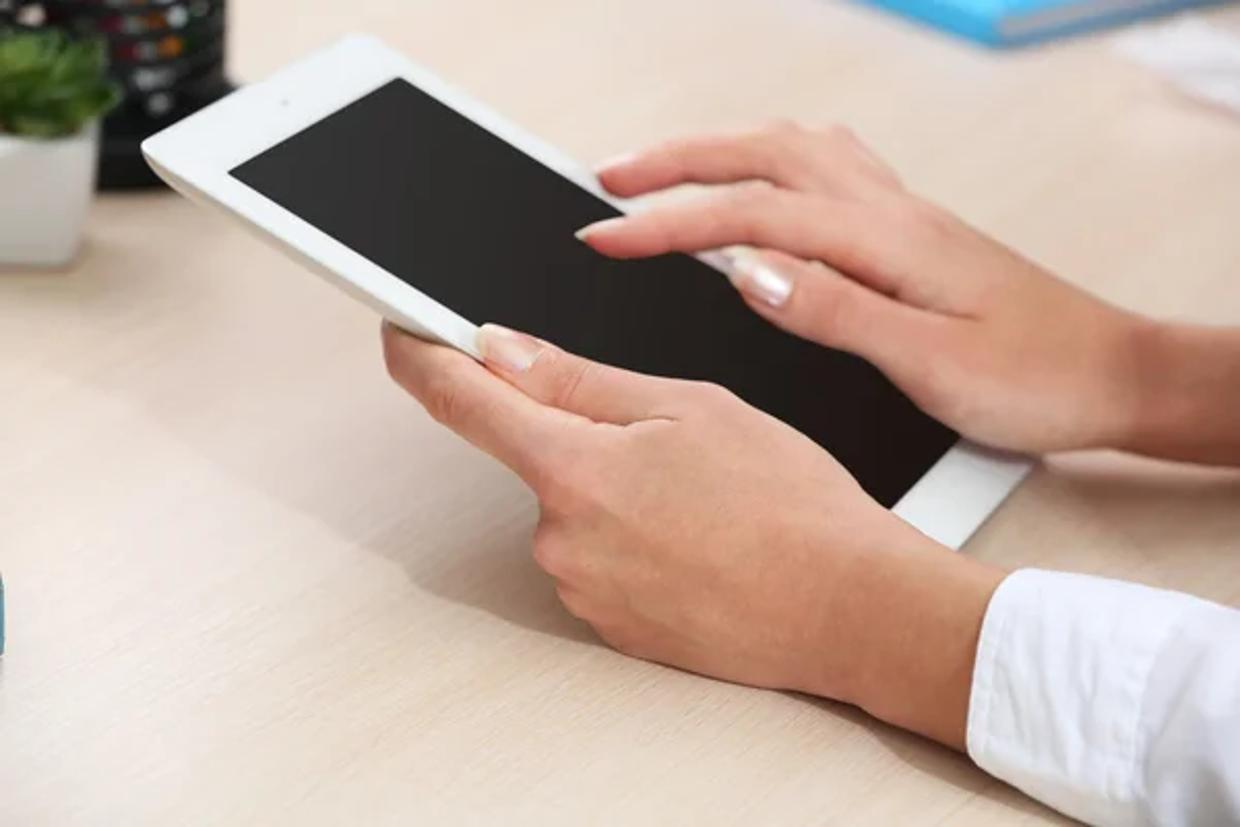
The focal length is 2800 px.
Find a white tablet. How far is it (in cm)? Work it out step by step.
Position in the image: (528, 267)
Endpoints: (211, 106), (1005, 491)
Apparent size = sqrt((1005 - 211)**2 + (491 - 106)**2) = 882 px
Physical size ~ 22.5 cm
Distance = focal length * physical size / apparent size = 2800 * 22.5 / 882 = 71.4 cm
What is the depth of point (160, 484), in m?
0.706
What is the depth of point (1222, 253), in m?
0.854
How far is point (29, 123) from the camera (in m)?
0.767
